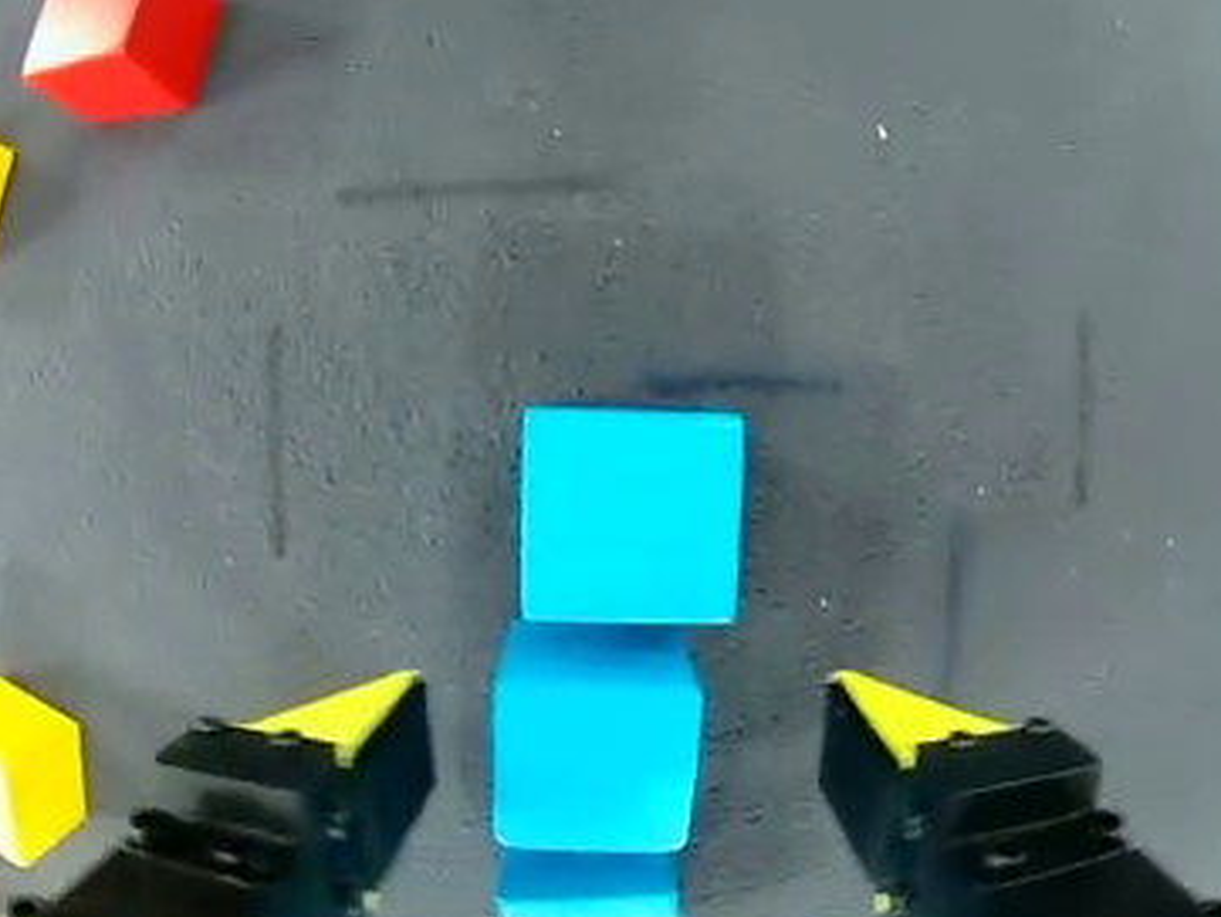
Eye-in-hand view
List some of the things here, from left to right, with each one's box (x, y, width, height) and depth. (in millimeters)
- blue cube: [494, 623, 210, 230], 97 mm
- blue cube: [521, 406, 223, 220], 97 mm

